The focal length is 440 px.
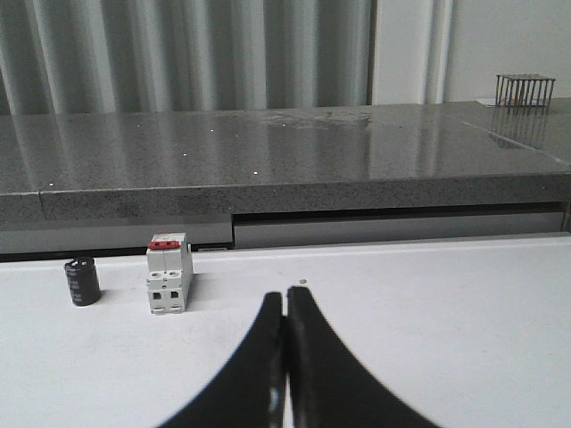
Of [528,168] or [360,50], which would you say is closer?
[528,168]

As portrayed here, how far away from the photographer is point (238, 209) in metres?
0.560

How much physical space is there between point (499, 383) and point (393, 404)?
0.360m

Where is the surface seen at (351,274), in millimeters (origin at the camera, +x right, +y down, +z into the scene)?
(83, 85, 530)

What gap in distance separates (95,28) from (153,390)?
93.7 cm

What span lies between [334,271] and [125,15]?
86.2 centimetres

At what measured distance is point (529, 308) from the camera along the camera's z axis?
18.17 inches

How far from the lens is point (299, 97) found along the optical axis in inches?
44.82

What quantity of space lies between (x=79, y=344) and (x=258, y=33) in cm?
85.5

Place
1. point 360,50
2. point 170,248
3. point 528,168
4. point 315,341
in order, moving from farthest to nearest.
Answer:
point 360,50, point 528,168, point 170,248, point 315,341

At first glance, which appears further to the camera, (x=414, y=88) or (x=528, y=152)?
(x=414, y=88)

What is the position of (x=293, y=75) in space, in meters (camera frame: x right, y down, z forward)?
(0.027, -0.327, 1.123)

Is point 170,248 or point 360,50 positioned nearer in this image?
point 170,248

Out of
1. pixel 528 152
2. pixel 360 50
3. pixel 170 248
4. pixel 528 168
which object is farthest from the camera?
pixel 360 50

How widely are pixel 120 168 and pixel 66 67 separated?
0.609 metres

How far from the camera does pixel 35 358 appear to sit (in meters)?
0.404

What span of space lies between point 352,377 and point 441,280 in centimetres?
47.8

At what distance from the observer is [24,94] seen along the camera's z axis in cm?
109.5

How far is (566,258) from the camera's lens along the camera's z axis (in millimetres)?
557

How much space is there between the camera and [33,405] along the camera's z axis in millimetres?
354

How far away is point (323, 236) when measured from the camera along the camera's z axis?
0.603m

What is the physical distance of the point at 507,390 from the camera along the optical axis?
35.8 centimetres

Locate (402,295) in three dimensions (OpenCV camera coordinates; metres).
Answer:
(0.133, 0.102, 0.487)
